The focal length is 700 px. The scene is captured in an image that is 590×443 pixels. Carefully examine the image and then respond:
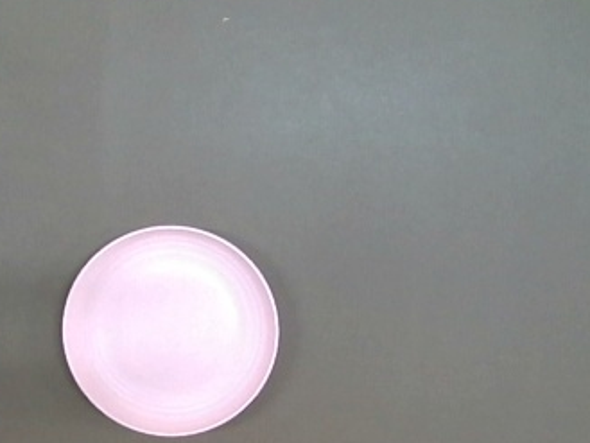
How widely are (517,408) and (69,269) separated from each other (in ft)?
1.481

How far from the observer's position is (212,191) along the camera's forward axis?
0.638 metres

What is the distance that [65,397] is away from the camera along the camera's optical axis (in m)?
0.632

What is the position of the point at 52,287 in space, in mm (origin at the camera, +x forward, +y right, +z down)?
(626, -225, 61)

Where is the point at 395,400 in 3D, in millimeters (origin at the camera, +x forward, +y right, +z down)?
(668, 96, 174)

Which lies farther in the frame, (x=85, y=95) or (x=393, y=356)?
(x=393, y=356)

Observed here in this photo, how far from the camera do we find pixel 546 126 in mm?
670

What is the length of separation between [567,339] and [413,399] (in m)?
0.159

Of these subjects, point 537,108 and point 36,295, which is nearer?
point 36,295

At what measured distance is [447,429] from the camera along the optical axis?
676 mm

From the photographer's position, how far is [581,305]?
68.4cm

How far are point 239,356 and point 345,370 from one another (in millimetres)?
103

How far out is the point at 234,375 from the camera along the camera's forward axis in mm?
639

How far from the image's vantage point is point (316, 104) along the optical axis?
0.645m

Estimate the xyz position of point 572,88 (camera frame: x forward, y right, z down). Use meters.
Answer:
(0.671, 0.252, -0.119)

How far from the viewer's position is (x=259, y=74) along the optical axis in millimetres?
638

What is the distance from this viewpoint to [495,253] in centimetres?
67.2

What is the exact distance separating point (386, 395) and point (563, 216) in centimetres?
23.7

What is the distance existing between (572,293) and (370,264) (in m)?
0.198

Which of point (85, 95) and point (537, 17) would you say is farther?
point (537, 17)

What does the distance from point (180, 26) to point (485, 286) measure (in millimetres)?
369
